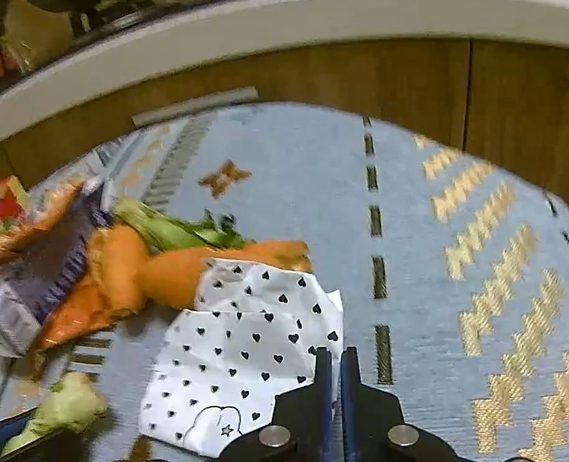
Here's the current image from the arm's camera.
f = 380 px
<question>Is a heart-print cloth in the frame?</question>
<answer>Yes</answer>
<question>Please report the distance between the lens and the spot at pixel column 124, row 63. (Unit: mm) Roughly is fine.</question>
<answer>346 mm</answer>
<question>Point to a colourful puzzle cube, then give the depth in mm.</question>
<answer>I can't find the colourful puzzle cube in this picture.</answer>
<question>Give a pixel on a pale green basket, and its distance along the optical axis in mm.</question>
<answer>I can't tell, because I don't see any pale green basket.</answer>
